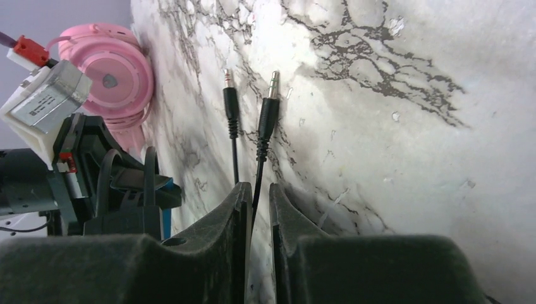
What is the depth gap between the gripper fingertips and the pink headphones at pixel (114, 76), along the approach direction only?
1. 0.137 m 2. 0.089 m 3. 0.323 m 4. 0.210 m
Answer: 4
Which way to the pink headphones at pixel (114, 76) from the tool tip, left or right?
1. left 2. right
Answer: 1
